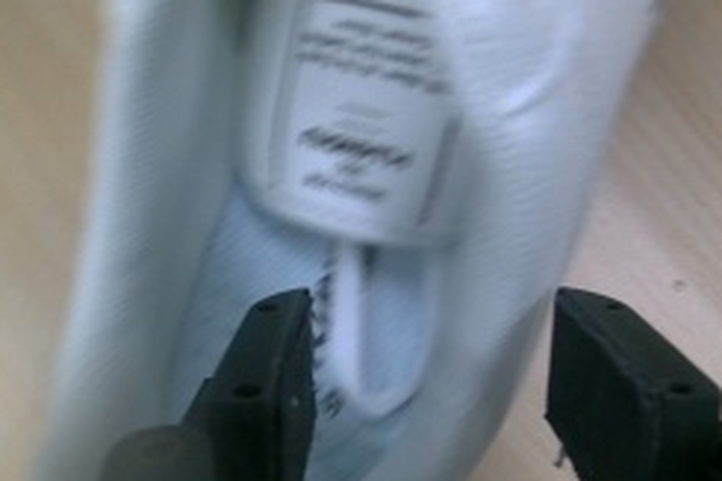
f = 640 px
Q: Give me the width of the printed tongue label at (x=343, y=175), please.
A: About 3.8 cm, judging by the image.
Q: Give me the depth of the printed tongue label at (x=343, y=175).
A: Close to 13.6 cm.
